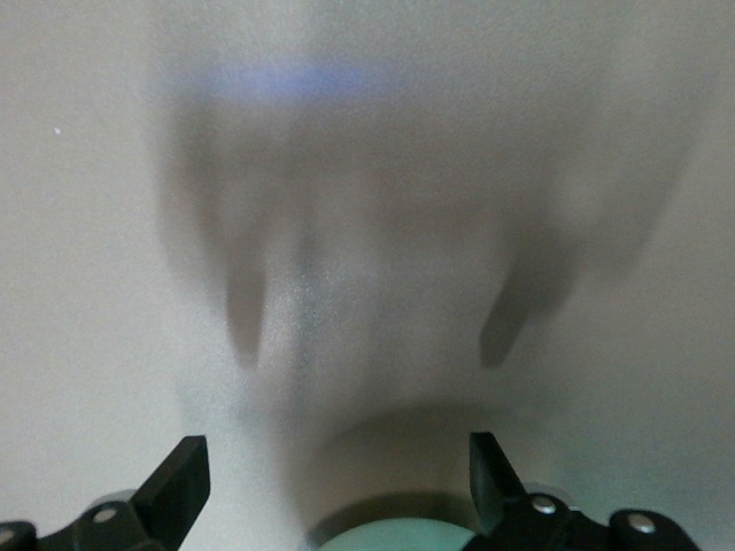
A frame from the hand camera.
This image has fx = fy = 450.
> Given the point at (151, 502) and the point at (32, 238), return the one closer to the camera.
The point at (151, 502).
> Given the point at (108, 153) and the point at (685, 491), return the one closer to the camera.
The point at (108, 153).
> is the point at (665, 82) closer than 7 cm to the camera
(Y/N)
N.
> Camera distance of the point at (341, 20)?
11.6 cm.
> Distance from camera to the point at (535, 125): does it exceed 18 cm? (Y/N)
N.
